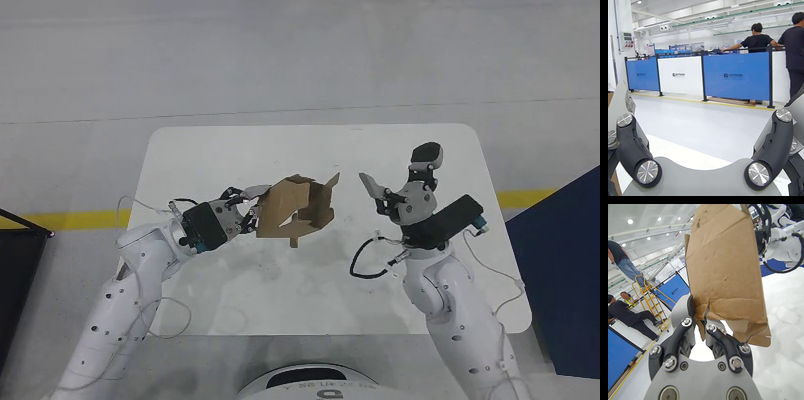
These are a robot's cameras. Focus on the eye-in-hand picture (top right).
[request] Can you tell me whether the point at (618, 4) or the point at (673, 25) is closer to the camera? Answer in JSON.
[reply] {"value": "point at (618, 4)"}
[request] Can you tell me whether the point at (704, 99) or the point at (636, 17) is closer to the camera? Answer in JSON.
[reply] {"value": "point at (704, 99)"}
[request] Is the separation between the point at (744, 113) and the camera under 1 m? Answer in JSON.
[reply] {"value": false}
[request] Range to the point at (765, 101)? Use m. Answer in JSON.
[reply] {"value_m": 3.08}
